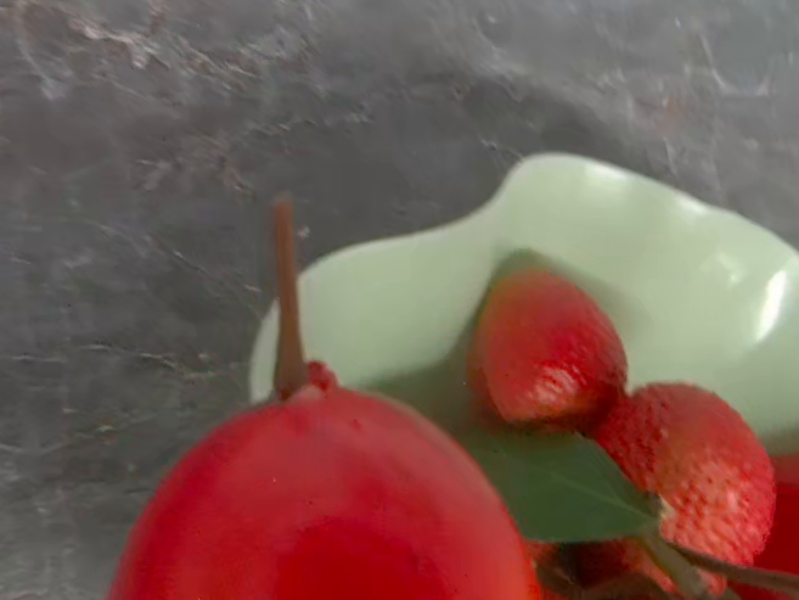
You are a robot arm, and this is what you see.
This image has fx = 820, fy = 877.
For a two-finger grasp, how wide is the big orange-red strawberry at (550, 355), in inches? roughly 1.3 in
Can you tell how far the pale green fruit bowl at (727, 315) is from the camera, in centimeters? roughly 21.8 cm
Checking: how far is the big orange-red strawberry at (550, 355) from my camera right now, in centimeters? roughly 17.7 cm
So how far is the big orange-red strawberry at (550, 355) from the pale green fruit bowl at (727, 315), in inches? roughly 2.8 in
